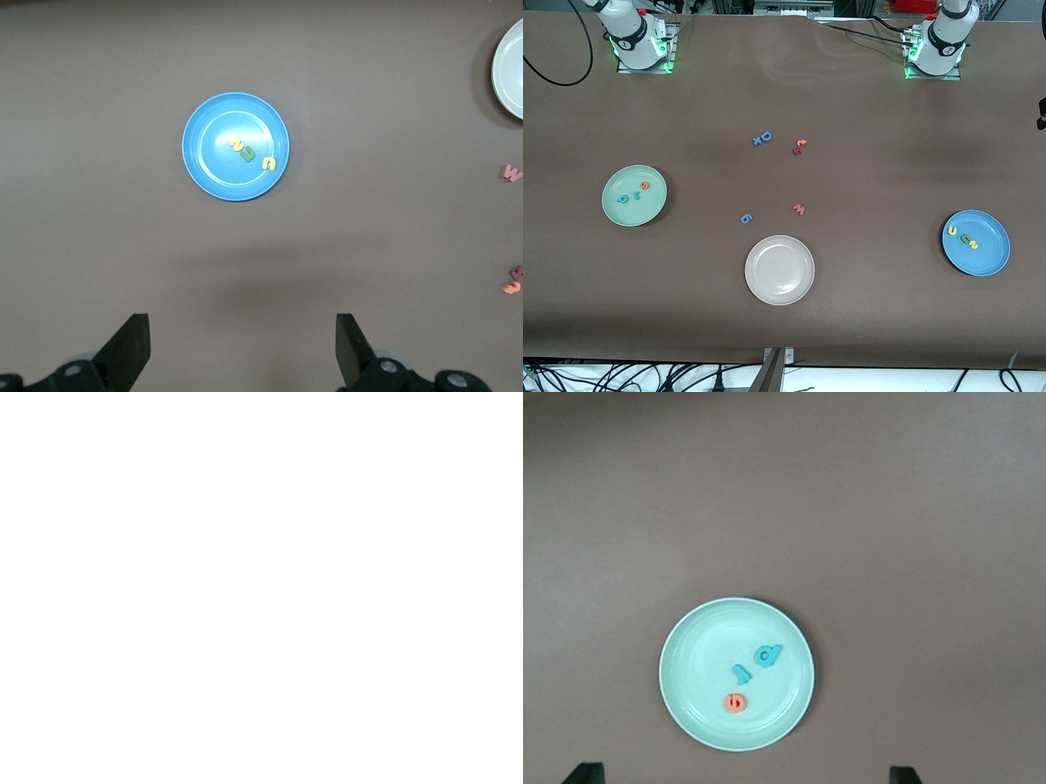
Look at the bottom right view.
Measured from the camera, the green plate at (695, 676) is 63 cm away.
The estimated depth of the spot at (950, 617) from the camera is 61 cm.
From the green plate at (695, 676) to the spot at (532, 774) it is 28 cm.
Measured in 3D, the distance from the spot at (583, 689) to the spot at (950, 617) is 50 cm.
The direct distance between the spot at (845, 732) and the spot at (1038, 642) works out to 27 cm.
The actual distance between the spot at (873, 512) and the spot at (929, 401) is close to 15 cm.
